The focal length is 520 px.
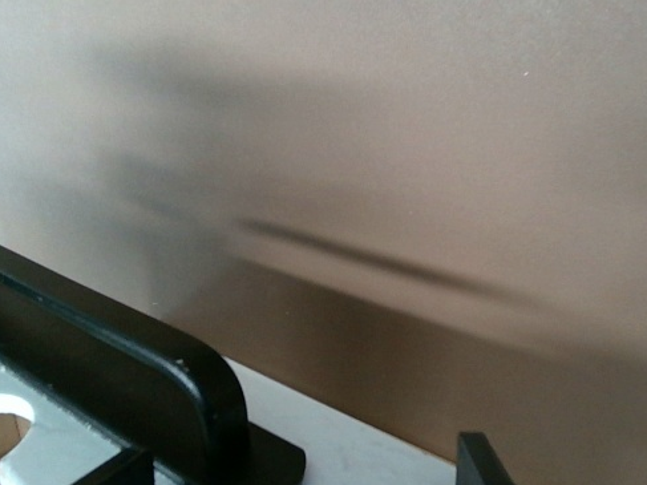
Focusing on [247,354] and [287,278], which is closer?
[287,278]

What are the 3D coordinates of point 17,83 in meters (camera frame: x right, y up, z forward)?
(-0.252, 0.131, 0.433)

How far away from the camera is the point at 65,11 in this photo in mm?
365

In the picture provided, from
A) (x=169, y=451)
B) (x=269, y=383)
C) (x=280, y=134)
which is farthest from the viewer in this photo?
(x=280, y=134)

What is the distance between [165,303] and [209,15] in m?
0.22

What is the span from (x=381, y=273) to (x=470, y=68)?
0.370ft

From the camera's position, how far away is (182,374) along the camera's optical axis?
144 millimetres

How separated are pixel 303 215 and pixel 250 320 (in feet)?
0.32

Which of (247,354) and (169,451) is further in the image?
(247,354)

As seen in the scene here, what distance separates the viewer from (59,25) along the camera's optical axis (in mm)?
376

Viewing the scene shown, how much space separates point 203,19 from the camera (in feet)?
0.97

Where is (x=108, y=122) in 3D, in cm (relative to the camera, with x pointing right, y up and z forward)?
(-15.5, 8.6, 37.8)

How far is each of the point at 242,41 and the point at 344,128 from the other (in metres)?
0.08

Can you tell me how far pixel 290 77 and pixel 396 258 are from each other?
0.360 ft

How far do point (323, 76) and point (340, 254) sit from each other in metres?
0.10

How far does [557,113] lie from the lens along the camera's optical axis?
0.20m

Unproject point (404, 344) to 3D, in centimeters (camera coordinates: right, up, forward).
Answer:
(4.5, -5.7, 28.3)

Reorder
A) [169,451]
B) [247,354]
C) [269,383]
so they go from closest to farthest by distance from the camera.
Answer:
[169,451] < [269,383] < [247,354]

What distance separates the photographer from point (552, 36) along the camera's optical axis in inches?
7.67

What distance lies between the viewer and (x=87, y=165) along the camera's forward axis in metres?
0.41

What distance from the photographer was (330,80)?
0.848ft

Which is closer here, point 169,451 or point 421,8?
point 169,451

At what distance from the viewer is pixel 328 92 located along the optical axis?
26.1 centimetres
